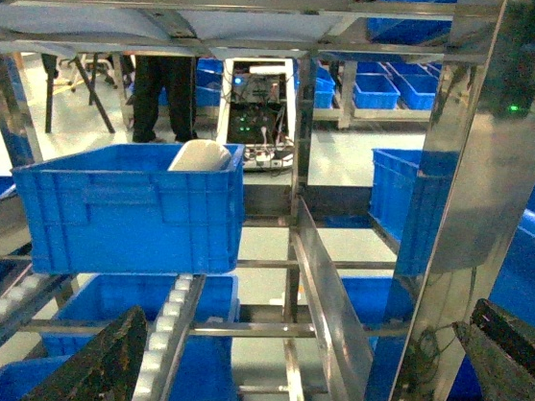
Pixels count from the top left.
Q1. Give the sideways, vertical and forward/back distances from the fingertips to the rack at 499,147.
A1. Move the gripper 8.5 centimetres to the right, 1.9 centimetres up and 8.1 centimetres forward.

